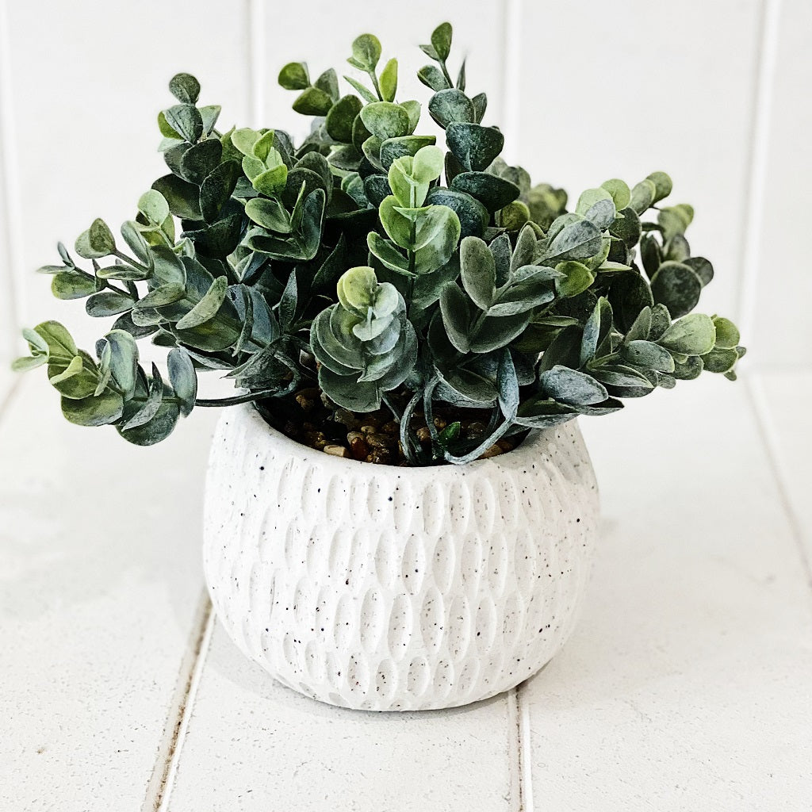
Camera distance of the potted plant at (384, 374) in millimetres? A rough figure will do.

I'd say 495 mm.

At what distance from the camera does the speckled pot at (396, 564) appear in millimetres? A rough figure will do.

The camera is 520 mm from the speckled pot at (396, 564).

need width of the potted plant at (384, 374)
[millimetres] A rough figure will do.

About 208 mm, judging by the image.

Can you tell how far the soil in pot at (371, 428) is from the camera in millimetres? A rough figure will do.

About 550 mm from the camera.

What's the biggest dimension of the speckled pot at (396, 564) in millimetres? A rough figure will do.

I make the speckled pot at (396, 564) about 119 mm.

